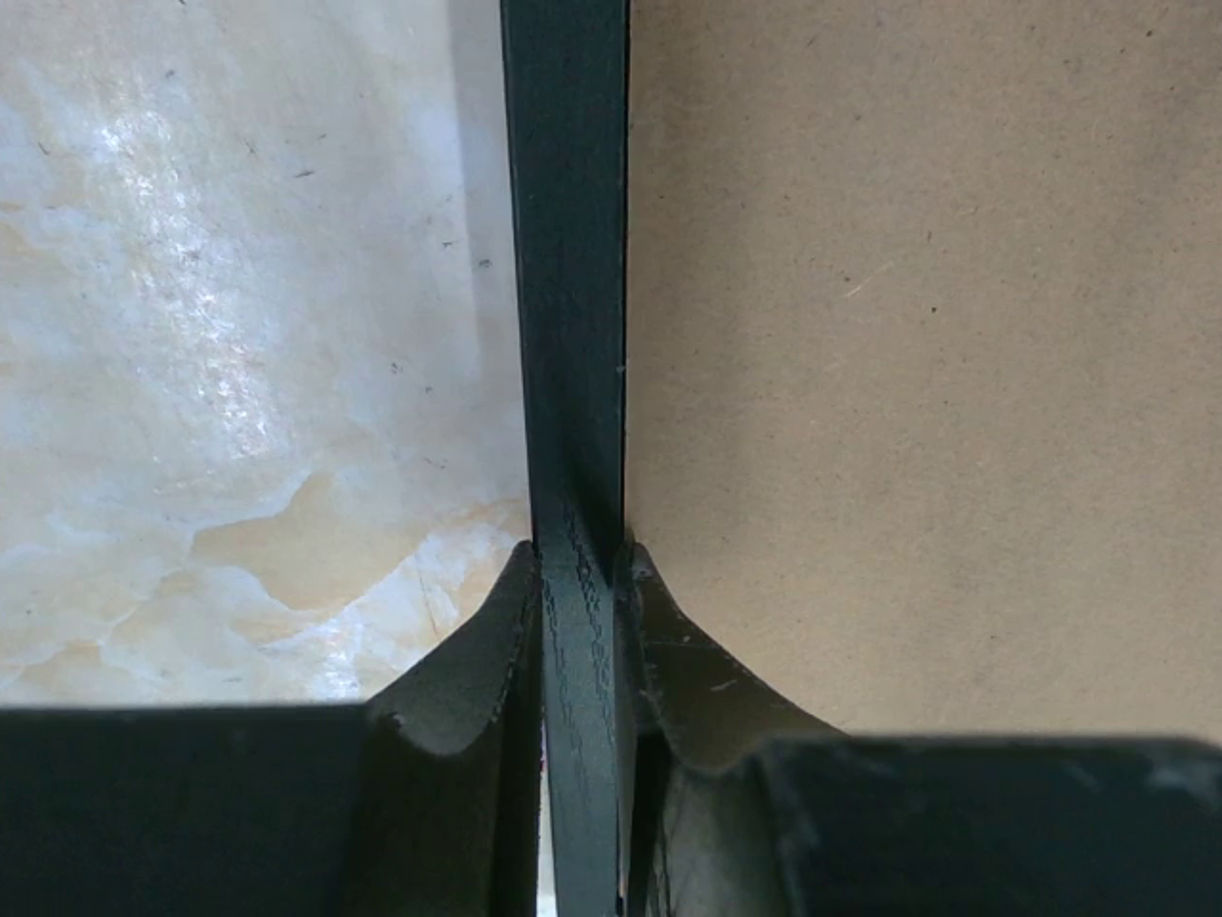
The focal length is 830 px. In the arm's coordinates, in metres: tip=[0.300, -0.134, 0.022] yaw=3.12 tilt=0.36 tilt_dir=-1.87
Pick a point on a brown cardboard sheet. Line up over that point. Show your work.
Brown cardboard sheet: pixel (1007, 243)
Spot straight below the gripper: (581, 544)
Offset right in the picture ≈ 0.066 m
Offset up in the picture ≈ 0.056 m
Picture right, in the arm's axes = (cos(yaw), sin(yaw)) = (cos(3.12), sin(3.12)) = (-1.000, 0.022)
Picture up, in the arm's axes = (-sin(yaw), cos(yaw)) = (-0.022, -1.000)
Move = offset right × picture right + offset up × picture up = 0.066 × (-1.000, 0.022) + 0.056 × (-0.022, -1.000) = (-0.067, -0.055) m
Goal = tip + move = (0.300, -0.134) + (-0.067, -0.055) = (0.233, -0.189) m
Distance to move = √((-0.067)² + (-0.055)²) = 0.087 m
Already lined up (within 0.02 m)? 0.087 ≥ 0.02, so no
